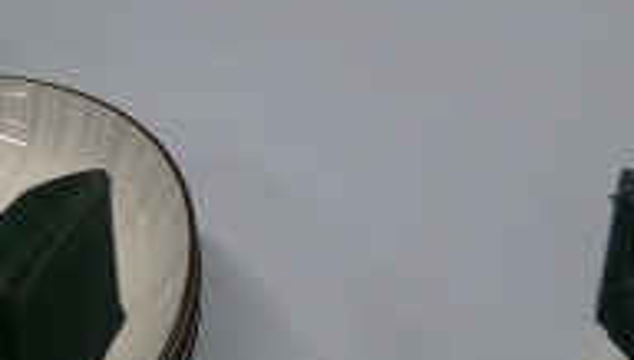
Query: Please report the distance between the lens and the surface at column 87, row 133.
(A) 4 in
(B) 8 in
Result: (B)
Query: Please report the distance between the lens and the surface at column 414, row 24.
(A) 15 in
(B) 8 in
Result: (A)
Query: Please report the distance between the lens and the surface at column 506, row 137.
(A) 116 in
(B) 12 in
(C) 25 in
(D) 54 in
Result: (B)
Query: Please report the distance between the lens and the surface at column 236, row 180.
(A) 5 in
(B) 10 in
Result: (B)
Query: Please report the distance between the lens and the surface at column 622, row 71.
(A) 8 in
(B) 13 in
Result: (B)
